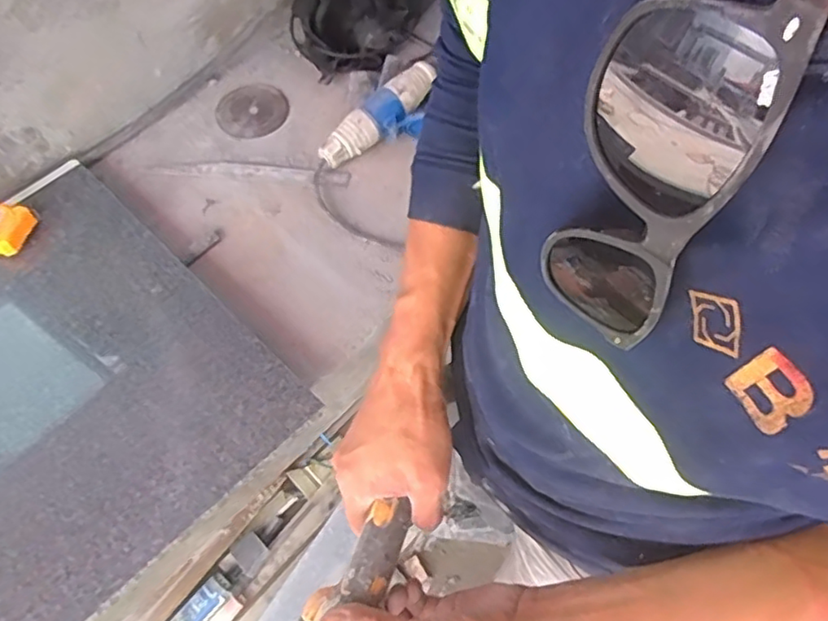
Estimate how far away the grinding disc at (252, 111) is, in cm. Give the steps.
Endpoints: (214, 112), (289, 112)
Actual size ~ 10.7 cm
Size in pixels = 289 - 214 = 75 px
Focal length ~ 610 px
Distance = focal length * actual size / size in pixels = 610 * 10.7 / 75 = 87.0 cm
